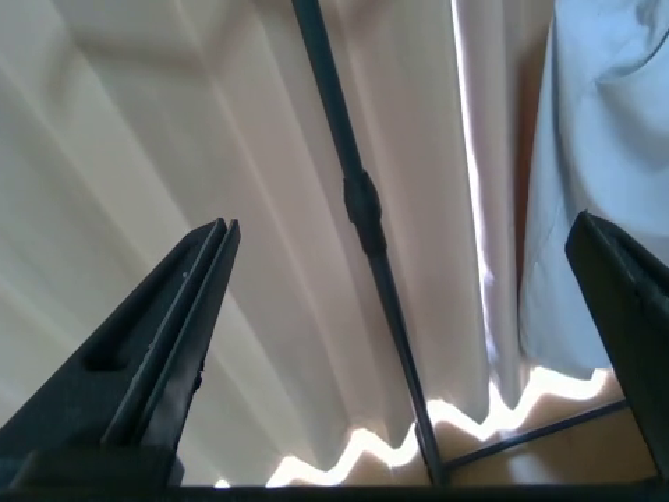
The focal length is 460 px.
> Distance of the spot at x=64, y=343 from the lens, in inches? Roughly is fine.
29 in
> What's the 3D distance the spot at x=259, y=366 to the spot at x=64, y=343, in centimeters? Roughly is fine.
31 cm
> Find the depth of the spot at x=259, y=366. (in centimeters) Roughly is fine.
84 cm
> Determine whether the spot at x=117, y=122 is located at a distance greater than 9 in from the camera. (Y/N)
Y
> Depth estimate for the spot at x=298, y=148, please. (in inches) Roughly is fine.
23 in
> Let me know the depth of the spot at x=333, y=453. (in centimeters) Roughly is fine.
110 cm
